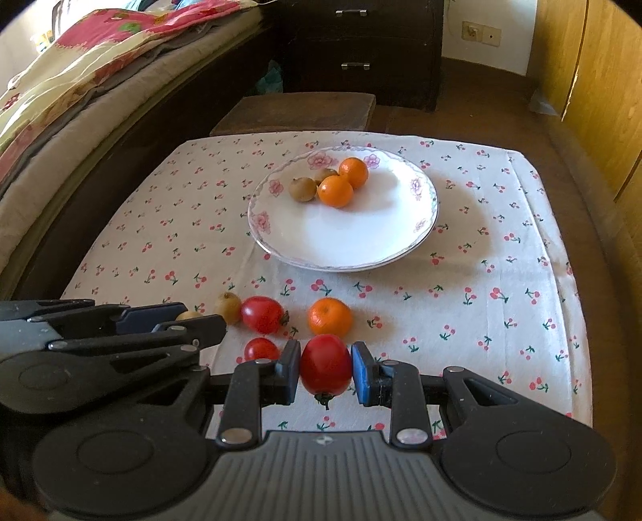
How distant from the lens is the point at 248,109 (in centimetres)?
50.0

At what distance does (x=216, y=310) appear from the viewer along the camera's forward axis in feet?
0.761

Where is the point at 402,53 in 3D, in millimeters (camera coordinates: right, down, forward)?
(248, -713, 724)

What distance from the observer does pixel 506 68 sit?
894mm

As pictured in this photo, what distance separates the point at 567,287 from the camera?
223 millimetres

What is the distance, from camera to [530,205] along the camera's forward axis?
0.945 feet

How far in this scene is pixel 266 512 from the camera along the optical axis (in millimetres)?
37

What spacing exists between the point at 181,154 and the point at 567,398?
60.9cm

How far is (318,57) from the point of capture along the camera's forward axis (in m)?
0.795

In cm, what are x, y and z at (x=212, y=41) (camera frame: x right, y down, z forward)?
(-26.8, -57.3, 51.4)

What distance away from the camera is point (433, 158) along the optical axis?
35.3 cm

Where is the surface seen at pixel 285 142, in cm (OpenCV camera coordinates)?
(-5.6, -20.2, 41.1)

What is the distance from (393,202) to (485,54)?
1.236 meters

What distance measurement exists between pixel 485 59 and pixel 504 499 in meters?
1.481

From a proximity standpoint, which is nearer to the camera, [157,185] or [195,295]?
[195,295]

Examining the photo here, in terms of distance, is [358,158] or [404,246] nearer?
[404,246]

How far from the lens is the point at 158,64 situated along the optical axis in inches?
15.69

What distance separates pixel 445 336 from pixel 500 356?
5.1 centimetres

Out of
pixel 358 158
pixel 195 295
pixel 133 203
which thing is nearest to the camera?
pixel 195 295

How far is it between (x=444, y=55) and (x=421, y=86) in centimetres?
40.0

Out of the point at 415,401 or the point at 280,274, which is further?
the point at 280,274

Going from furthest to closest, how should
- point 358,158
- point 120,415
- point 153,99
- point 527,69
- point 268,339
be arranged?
point 527,69 > point 153,99 > point 358,158 > point 268,339 > point 120,415

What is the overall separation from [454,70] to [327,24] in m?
0.639
